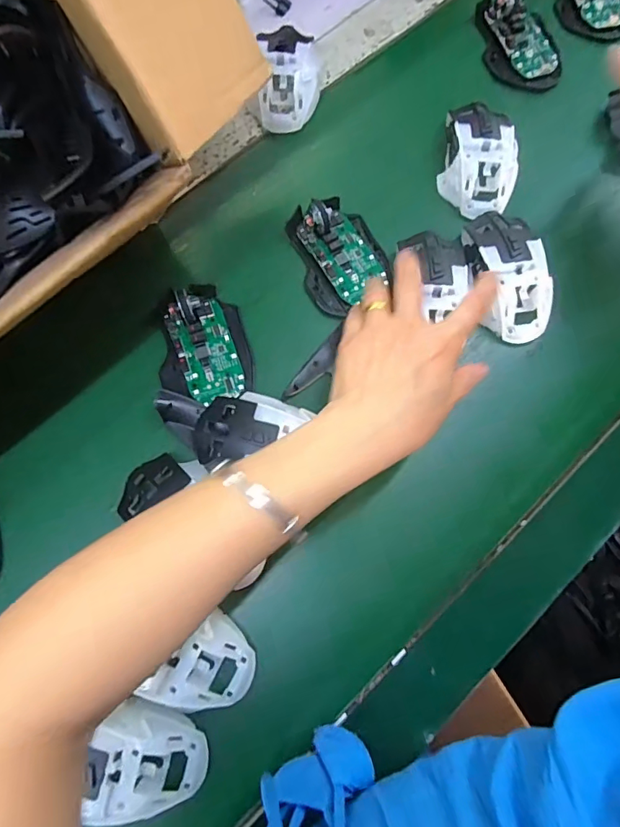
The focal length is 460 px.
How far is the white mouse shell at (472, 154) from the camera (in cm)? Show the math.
Edges: (474, 102), (474, 219)
Real size ≈ 10.5 cm
Size in the image = 219 − 102 = 117 px
Depth = focal length × real size ÷ size in the image = 460 × 10.5 ÷ 117 = 41.3 cm
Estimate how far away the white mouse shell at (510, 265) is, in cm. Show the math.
Edges: (492, 212), (527, 344)
Real size ≈ 11.4 cm
Size in the image = √((527 − 492)² + (344 − 212)²) = 137 px
Depth = focal length × real size ÷ size in the image = 460 × 11.4 ÷ 137 = 38.3 cm
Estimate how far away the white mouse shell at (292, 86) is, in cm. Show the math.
Edges: (288, 24), (290, 133)
Real size ≈ 10.3 cm
Size in the image = √((290 − 288)² + (133 − 24)²) = 109 px
Depth = focal length × real size ÷ size in the image = 460 × 10.3 ÷ 109 = 43.5 cm
